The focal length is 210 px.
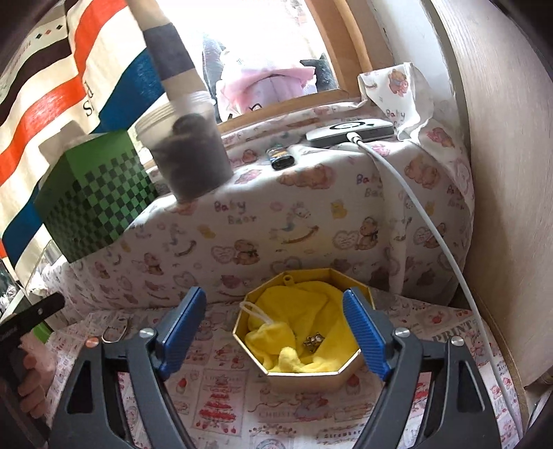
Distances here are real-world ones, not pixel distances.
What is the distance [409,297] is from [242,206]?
0.859 ft

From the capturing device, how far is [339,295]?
0.200m

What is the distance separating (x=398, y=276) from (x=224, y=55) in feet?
1.452

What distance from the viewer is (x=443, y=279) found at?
8.75 inches

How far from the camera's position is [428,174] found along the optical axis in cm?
16.0

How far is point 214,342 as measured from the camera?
223mm

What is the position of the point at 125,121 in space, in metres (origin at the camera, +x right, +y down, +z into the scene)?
(-0.223, -0.167, 0.225)

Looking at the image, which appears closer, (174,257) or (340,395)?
(340,395)

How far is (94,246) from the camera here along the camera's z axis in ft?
0.691

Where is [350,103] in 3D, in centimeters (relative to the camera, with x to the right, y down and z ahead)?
(10.7, -18.2, 24.5)

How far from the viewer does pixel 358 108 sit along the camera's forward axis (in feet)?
0.781

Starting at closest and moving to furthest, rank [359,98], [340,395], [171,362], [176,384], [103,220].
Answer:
[171,362] → [340,395] → [176,384] → [103,220] → [359,98]

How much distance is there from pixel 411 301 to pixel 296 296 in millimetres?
138

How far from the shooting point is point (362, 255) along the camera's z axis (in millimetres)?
220

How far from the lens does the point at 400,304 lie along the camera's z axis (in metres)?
0.198

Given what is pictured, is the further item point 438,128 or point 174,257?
point 174,257

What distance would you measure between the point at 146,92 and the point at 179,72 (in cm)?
7.0
